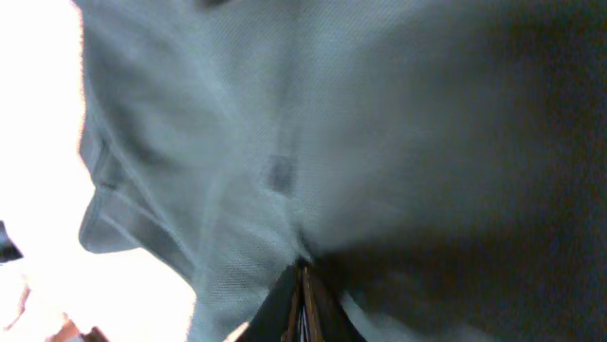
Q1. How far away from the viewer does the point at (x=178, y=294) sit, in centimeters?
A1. Depth: 22.5 cm.

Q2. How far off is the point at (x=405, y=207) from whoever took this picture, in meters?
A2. Roughly 0.084 m from the viewpoint.

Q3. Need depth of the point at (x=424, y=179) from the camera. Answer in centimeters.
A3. Around 8.0 cm.

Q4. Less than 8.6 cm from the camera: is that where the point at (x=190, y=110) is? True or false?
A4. False.

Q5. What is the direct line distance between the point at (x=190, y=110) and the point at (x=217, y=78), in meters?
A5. Straight line: 0.036 m.

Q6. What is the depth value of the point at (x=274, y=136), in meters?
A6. I'd say 0.102 m.

